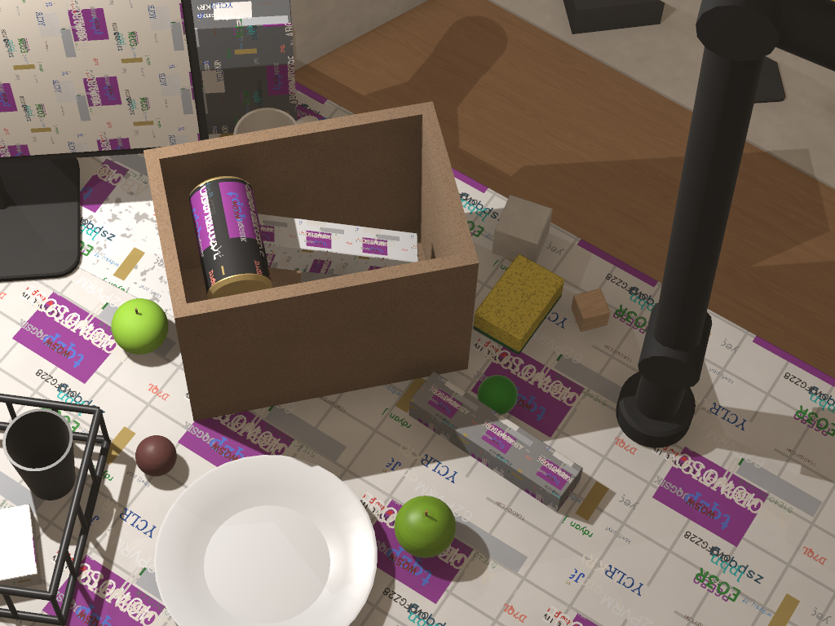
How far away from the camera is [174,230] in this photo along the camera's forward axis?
6.282 ft

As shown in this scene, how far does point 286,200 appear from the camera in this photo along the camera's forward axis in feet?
6.283

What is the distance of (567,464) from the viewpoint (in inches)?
72.60

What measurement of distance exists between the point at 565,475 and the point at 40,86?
0.667m

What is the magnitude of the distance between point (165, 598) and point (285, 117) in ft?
1.806

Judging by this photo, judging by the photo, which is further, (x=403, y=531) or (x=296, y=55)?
(x=296, y=55)

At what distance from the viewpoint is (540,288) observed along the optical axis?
1.949m

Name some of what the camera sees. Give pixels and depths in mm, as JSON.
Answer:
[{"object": "box", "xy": [333, 246], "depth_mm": 1876}]

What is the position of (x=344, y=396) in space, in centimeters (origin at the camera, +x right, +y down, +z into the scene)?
(-7.8, 9.0, 191.8)

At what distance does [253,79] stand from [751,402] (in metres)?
0.655

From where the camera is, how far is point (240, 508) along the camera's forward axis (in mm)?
1844

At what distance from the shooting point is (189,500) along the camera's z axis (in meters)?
1.830

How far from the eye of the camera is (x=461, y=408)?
6.145 ft

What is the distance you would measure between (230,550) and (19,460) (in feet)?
0.766

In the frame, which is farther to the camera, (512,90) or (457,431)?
(512,90)

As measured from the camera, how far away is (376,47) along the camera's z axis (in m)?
3.296

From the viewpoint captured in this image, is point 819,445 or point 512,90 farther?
point 512,90

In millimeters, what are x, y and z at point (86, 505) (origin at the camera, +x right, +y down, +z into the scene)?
(-340, 198, 1838)
